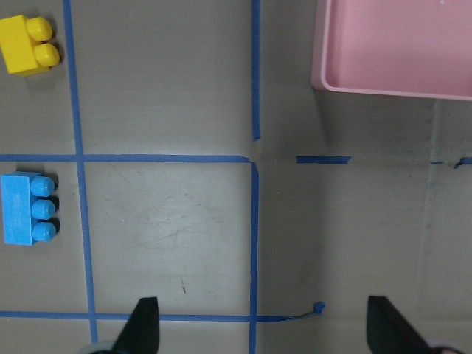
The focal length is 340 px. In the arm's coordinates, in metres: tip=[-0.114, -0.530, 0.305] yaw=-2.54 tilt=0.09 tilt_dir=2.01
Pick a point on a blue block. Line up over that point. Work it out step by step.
Blue block: at (25, 189)
Spot straight below the gripper: (250, 175)
Offset right in the image ≈ -0.298 m
Offset up in the image ≈ -0.010 m
Image right, in the arm's axes = (cos(yaw), sin(yaw)) = (cos(-2.54), sin(-2.54)) = (-0.824, -0.566)
Image up, in the arm's axes = (-sin(yaw), cos(yaw)) = (0.566, -0.824)
Move = offset right × image right + offset up × image up = -0.298 × (-0.824, -0.566) + (-0.010) × (0.566, -0.824) = (0.240, 0.177) m
New position = tip + move = (-0.114, -0.530) + (0.240, 0.177) = (0.126, -0.353) m
Distance to move = √(0.240² + 0.177²) = 0.298 m
Already lined up (within 0.02 m)? 0.298 ≥ 0.02, so no
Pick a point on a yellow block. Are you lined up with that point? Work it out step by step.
Yellow block: at (26, 55)
Spot straight below the gripper: (250, 175)
Offset right in the image ≈ -0.275 m
Offset up in the image ≈ 0.160 m
Image right, in the arm's axes = (cos(yaw), sin(yaw)) = (cos(-2.54), sin(-2.54)) = (-0.824, -0.566)
Image up, in the arm's axes = (-sin(yaw), cos(yaw)) = (0.566, -0.824)
Move = offset right × image right + offset up × image up = -0.275 × (-0.824, -0.566) + 0.160 × (0.566, -0.824) = (0.317, 0.024) m
New position = tip + move = (-0.114, -0.530) + (0.317, 0.024) = (0.203, -0.506) m
Distance to move = √(0.317² + 0.024²) = 0.318 m
Lined up (within 0.02 m)? 0.318 ≥ 0.02, so no
